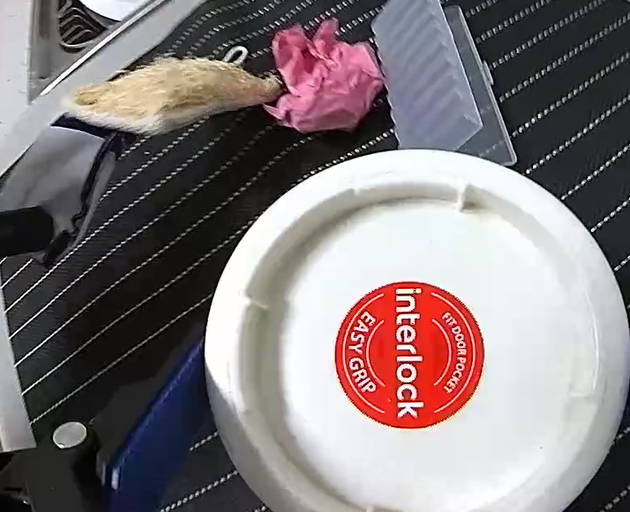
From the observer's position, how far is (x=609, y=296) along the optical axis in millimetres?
92

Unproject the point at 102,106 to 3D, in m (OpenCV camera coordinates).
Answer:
(-0.098, -0.063, 0.204)

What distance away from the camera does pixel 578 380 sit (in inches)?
3.58

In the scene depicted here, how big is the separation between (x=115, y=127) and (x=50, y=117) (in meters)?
0.200

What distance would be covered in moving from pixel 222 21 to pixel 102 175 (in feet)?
0.517

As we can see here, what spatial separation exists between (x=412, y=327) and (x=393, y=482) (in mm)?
34

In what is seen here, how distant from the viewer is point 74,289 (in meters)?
0.280

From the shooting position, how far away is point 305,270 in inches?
4.40

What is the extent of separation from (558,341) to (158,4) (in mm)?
385

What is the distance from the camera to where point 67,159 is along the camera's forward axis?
0.668ft

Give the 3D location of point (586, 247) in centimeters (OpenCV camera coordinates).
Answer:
(5.7, -0.1, 9.5)

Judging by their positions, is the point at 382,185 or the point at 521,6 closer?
the point at 382,185

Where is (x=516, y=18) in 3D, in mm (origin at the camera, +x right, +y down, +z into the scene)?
(110, -133, 241)

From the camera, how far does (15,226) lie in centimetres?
18.1

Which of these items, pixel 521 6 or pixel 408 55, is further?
pixel 521 6

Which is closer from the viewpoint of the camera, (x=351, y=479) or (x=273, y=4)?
(x=351, y=479)

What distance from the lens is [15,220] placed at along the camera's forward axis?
0.181 m

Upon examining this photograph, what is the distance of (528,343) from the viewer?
0.098m

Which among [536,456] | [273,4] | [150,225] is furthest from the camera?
[273,4]

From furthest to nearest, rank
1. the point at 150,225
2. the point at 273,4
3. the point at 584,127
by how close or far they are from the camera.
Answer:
the point at 273,4
the point at 150,225
the point at 584,127

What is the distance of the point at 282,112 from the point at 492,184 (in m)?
0.151

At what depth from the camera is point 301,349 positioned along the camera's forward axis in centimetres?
10.9
